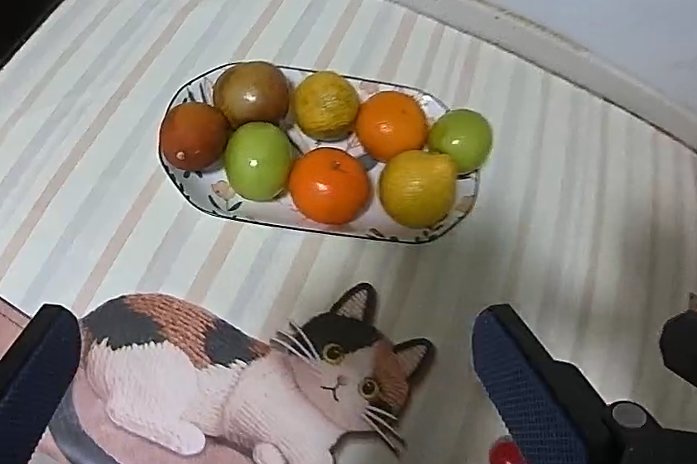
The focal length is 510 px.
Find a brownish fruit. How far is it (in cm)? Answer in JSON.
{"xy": [194, 133], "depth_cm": 38.4}
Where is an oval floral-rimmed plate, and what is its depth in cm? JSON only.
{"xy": [208, 188], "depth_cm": 41.9}
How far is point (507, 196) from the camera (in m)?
0.45
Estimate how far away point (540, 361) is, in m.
0.08
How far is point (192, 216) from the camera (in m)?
0.42
